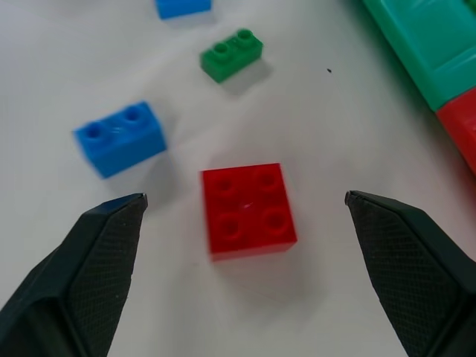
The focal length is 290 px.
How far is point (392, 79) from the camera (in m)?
0.171
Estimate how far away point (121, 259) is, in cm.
8.0
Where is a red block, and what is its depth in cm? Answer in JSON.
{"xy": [248, 209], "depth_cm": 11.2}
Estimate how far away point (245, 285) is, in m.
0.120
